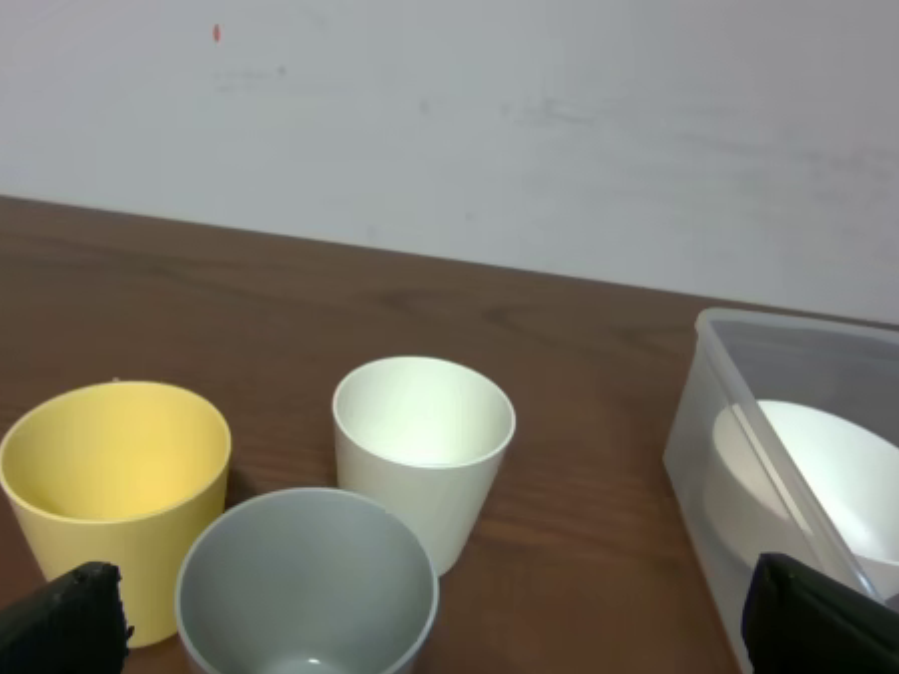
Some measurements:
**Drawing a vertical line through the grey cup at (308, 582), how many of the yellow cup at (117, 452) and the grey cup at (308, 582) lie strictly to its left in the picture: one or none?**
One.

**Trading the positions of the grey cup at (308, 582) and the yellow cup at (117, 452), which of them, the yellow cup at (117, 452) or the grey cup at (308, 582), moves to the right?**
The yellow cup.

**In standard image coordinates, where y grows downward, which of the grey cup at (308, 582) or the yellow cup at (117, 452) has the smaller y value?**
The yellow cup.

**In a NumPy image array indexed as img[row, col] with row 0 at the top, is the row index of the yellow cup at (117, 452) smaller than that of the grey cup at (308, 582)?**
Yes.

